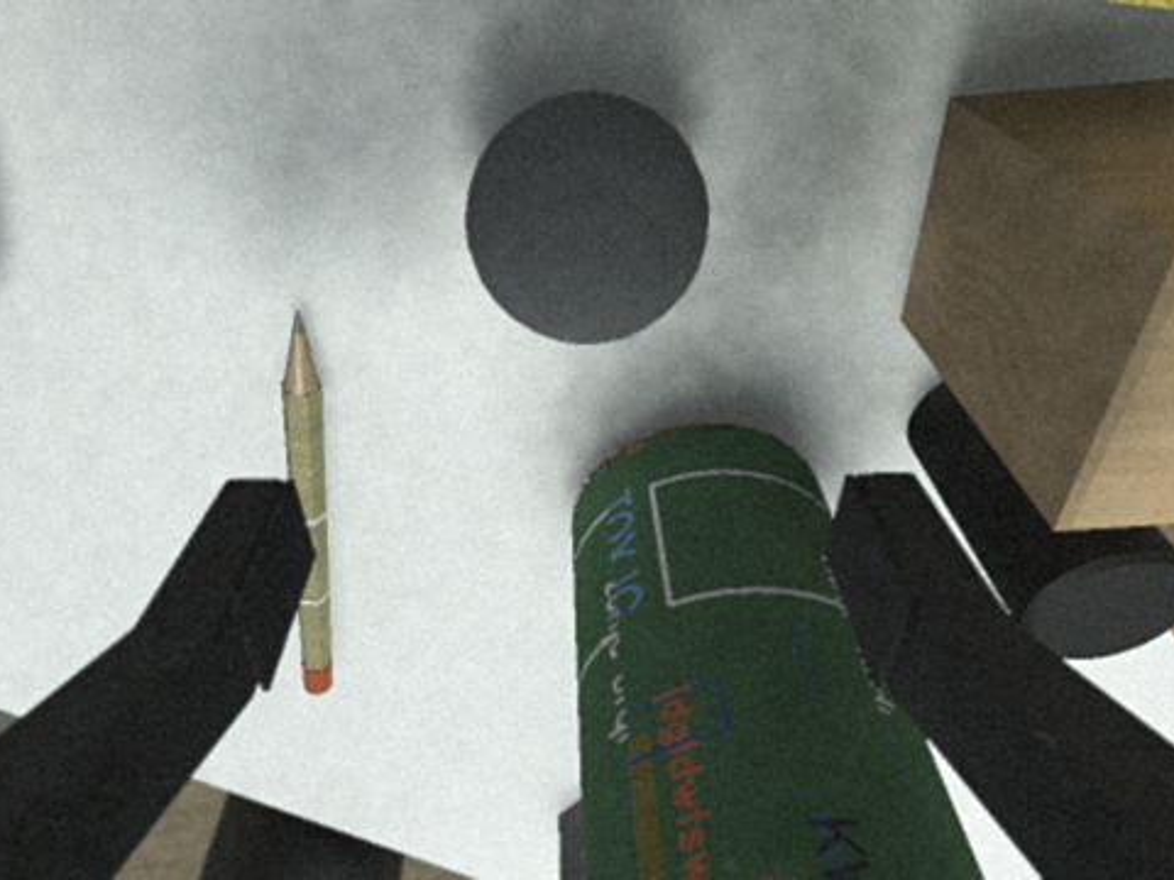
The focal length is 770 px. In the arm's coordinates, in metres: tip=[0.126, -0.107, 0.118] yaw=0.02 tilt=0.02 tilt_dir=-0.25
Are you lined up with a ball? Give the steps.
Ball: at (588, 218)
Going straight down, the gripper lands at: (562, 309)
Gap right in the image ≈ 0.004 m
Gap up in the image ≈ 0.038 m
Image right, in the arm's axes = (cos(yaw), sin(yaw)) = (cos(0.02), sin(0.02)) = (1.000, 0.020)
Image up, in the arm's axes = (-sin(yaw), cos(yaw)) = (-0.020, 1.000)
Move = gap right · image right + gap up · image up = 0.004 · (1.000, 0.020) + 0.038 · (-0.020, 1.000) = (0.003, 0.038) m
Target = tip + move = (0.126, -0.107) + (0.003, 0.038) = (0.129, -0.069) m
Distance to move = √(0.003² + 0.038²) = 0.038 m
Lined up (within 0.02 m)? 0.038 ≥ 0.02, so no
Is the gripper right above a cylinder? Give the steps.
Cylinder: at (1043, 565)
Going straight down, the gripper lands at: (562, 309)
Gap right in the image ≈ 0.087 m
Gap up in the image ≈ -0.024 m
Image right, in the arm's axes = (cos(yaw), sin(yaw)) = (cos(0.02), sin(0.02)) = (1.000, 0.020)
Image up, in the arm's axes = (-sin(yaw), cos(yaw)) = (-0.020, 1.000)
Move = gap right · image right + gap up · image up = 0.087 · (1.000, 0.020) + (-0.024) · (-0.020, 1.000) = (0.087, -0.022) m
Target = tip + move = (0.126, -0.107) + (0.087, -0.022) = (0.213, -0.129) m
Distance to move = √(0.087² + (-0.022)²) = 0.090 m
Lined up (within 0.02 m)? 0.090 ≥ 0.02, so no
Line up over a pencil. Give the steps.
Pencil: at (314, 499)
Going straight down, the gripper lands at: (562, 309)
Gap right in the image ≈ -0.063 m
Gap up in the image ≈ -0.048 m
Image right, in the arm's axes = (cos(yaw), sin(yaw)) = (cos(0.02), sin(0.02)) = (1.000, 0.020)
Image up, in the arm's axes = (-sin(yaw), cos(yaw)) = (-0.020, 1.000)
Move = gap right · image right + gap up · image up = -0.063 · (1.000, 0.020) + (-0.048) · (-0.020, 1.000) = (-0.062, -0.049) m
Target = tip + move = (0.126, -0.107) + (-0.062, -0.049) = (0.064, -0.156) m
Distance to move = √((-0.062)² + (-0.049)²) = 0.079 m
Already lined up (within 0.02 m)? 0.079 ≥ 0.02, so no
